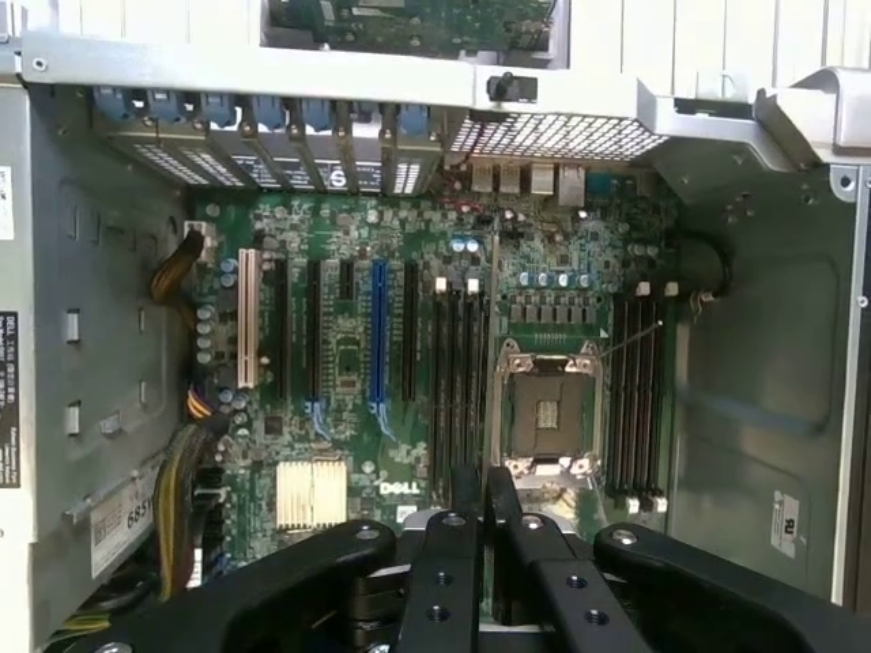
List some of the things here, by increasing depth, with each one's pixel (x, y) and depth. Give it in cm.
1. black yellow cable bundle: [173, 497], 25.9 cm
2. black yellow cable bundle: [166, 282], 27.3 cm
3. green circuit board: [441, 29], 31.5 cm
4. black RAM slot: [282, 362], 34.2 cm
5. black RAM slot: [313, 289], 34.4 cm
6. black RAM slot: [346, 268], 34.5 cm
7. blue expansion slot: [379, 324], 34.8 cm
8. black RAM slot: [411, 270], 34.9 cm
9. green motherboard: [357, 353], 35.0 cm
10. black RAM slot: [453, 329], 35.4 cm
11. black RAM slot: [474, 327], 35.5 cm
12. black RAM slot: [462, 374], 35.6 cm
13. black RAM slot: [440, 396], 35.6 cm
14. black RAM slot: [485, 372], 35.8 cm
15. black RAM slot: [633, 351], 36.9 cm
16. black RAM slot: [619, 374], 37.0 cm
17. black RAM slot: [656, 392], 37.3 cm
18. black RAM slot: [641, 461], 37.4 cm

